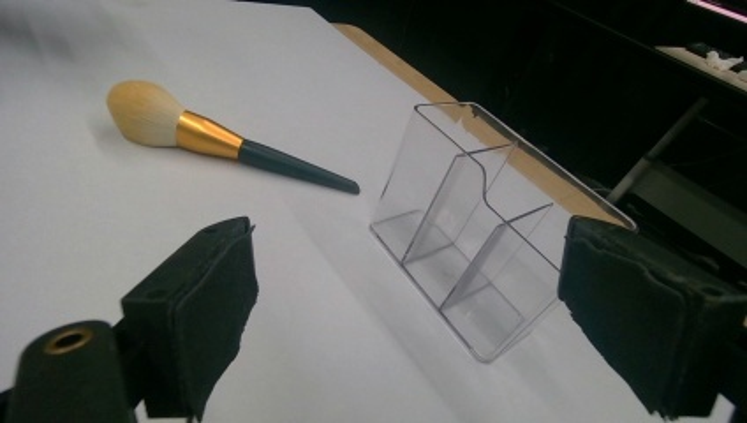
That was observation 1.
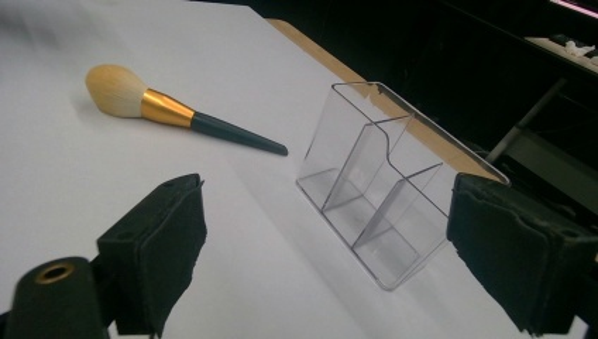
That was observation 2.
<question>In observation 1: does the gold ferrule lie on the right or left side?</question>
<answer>Left.</answer>
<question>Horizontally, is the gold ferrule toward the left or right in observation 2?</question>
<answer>Left.</answer>
